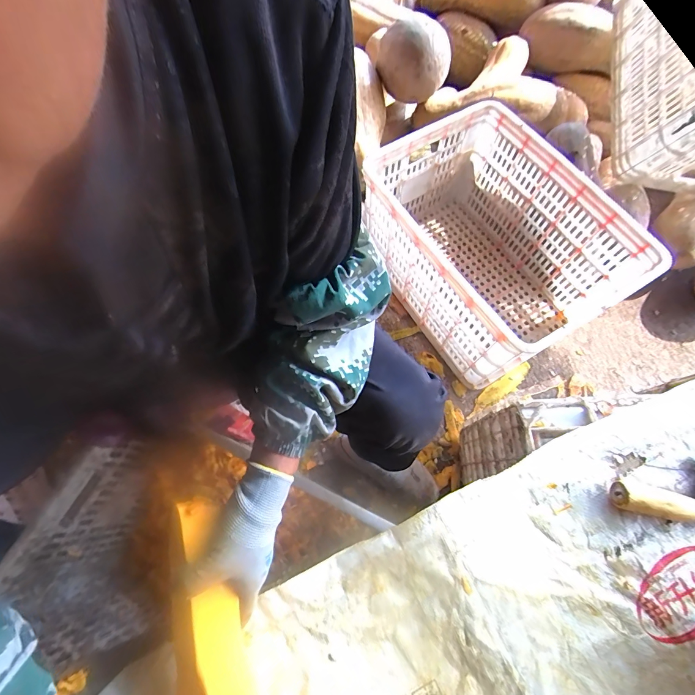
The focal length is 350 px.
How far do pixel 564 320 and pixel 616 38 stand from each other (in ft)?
2.21

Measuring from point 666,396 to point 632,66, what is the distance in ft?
2.79

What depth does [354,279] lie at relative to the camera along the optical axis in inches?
12.33

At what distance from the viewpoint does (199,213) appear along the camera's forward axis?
180mm

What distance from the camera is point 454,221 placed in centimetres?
94.8

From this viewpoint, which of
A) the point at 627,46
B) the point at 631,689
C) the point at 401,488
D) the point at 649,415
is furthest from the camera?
the point at 627,46

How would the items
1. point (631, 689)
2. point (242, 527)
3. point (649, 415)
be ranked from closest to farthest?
point (242, 527), point (631, 689), point (649, 415)

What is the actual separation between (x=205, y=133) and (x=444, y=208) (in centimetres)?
90.9

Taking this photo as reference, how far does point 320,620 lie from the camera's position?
0.37 meters

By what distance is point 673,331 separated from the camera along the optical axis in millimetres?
1081

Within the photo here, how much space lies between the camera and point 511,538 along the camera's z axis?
394mm

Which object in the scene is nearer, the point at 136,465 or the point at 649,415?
the point at 649,415

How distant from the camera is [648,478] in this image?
416 millimetres

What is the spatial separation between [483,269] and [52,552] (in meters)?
1.02

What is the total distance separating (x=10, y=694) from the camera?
249 mm

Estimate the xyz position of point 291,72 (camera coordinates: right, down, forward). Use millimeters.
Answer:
(-25, -122, 155)

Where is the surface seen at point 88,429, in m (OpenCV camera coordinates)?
(-0.356, 0.113, 0.480)

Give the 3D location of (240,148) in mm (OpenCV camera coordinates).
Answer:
(-51, -94, 165)

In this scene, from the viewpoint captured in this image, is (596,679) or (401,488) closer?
(596,679)

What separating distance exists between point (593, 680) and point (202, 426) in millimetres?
540

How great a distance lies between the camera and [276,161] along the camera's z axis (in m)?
0.17

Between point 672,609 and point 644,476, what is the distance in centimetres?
13.1

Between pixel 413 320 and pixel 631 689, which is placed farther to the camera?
pixel 413 320
